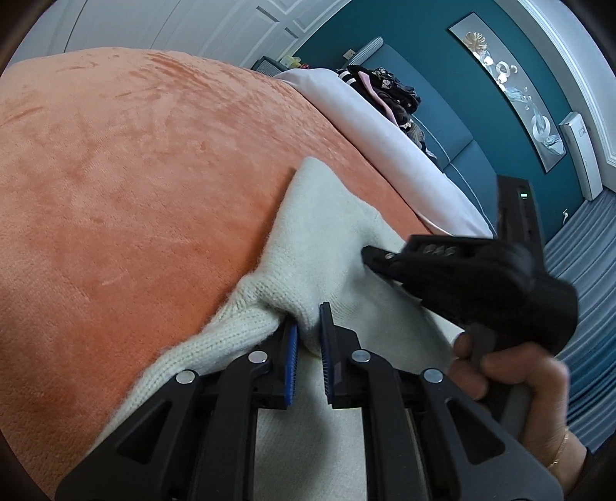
1. Find the real distance, not the image one, between the surface at (266, 73) and the surface at (121, 153).
[a] 103.5 cm
[b] 255.2 cm
[c] 162.5 cm
c
2. What's the z-distance of the surface at (225, 162) from the camera?
[a] 32.2 cm
[b] 15.0 cm
[c] 69.1 cm
b
3. the depth at the surface at (266, 73)?
[a] 63.2 cm
[b] 243.1 cm
[c] 123.9 cm
c
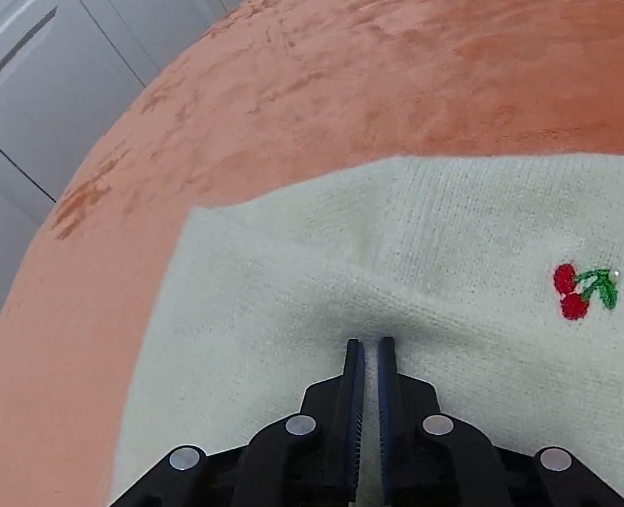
4. Find the real distance, not the image one, between the surface at (68, 163) and the surface at (152, 223).
[a] 123.4 cm
[b] 84.0 cm
[c] 57.1 cm
b
5. What's the z-distance of the surface at (376, 379) from the camera?
[a] 17.1 cm
[b] 6.0 cm
[c] 10.1 cm
[d] 28.8 cm
c
6. the depth at the surface at (301, 167)?
[a] 11.6 cm
[b] 24.9 cm
[c] 17.0 cm
c
